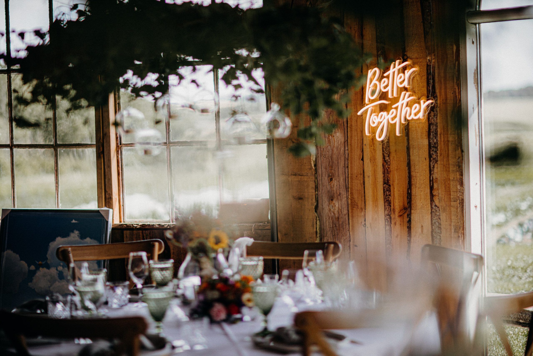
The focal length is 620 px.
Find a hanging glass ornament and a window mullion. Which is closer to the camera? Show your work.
Hanging glass ornament: pixel (276, 123), depth ≈ 226.6 cm
Window mullion: pixel (169, 162), depth ≈ 319.7 cm
Comparison: 226.6 < 319.7
Closer: hanging glass ornament
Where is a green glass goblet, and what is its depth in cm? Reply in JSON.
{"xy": [265, 302], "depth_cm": 185.2}
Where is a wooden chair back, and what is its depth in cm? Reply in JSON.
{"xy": [108, 250], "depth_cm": 260.6}
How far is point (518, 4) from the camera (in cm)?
115.2
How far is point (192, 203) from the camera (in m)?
3.197
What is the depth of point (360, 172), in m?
2.931
